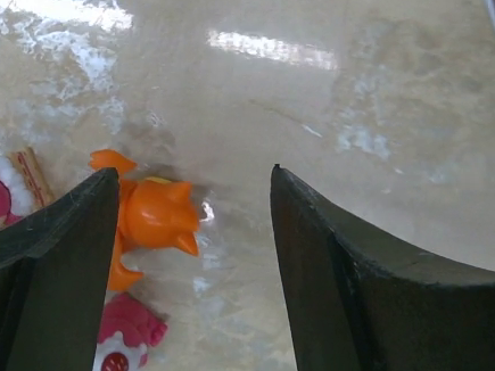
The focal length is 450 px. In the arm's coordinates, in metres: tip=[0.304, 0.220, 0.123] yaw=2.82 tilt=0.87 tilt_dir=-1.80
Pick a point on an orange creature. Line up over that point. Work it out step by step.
Orange creature: at (158, 214)
Going straight down, the gripper lands at: (215, 153)
Gap right in the image ≈ -0.027 m
Gap up in the image ≈ -0.028 m
Image right, in the arm's axes = (cos(yaw), sin(yaw)) = (cos(2.82), sin(2.82)) = (-0.949, 0.316)
Image up, in the arm's axes = (-sin(yaw), cos(yaw)) = (-0.316, -0.949)
Move = gap right × image right + gap up × image up = -0.027 × (-0.949, 0.316) + (-0.028) × (-0.316, -0.949) = (0.034, 0.018) m
Target = tip + move = (0.304, 0.220) + (0.034, 0.018) = (0.338, 0.238) m
Distance to move = √(0.034² + 0.018²) = 0.038 m
Lined up before moving (within 0.02 m)? 0.038 ≥ 0.02, so no
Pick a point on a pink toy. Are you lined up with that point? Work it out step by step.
Pink toy: at (131, 328)
Going straight down, the gripper lands at: (215, 153)
Gap right in the image ≈ -0.043 m
Gap up in the image ≈ -0.090 m
Image right, in the arm's axes = (cos(yaw), sin(yaw)) = (cos(2.82), sin(2.82)) = (-0.949, 0.316)
Image up, in the arm's axes = (-sin(yaw), cos(yaw)) = (-0.316, -0.949)
Move = gap right × image right + gap up × image up = -0.043 × (-0.949, 0.316) + (-0.090) × (-0.316, -0.949) = (0.069, 0.072) m
Target = tip + move = (0.304, 0.220) + (0.069, 0.072) = (0.373, 0.292) m
Distance to move = √(0.069² + 0.072²) = 0.100 m
Lined up (within 0.02 m)? 0.100 ≥ 0.02, so no
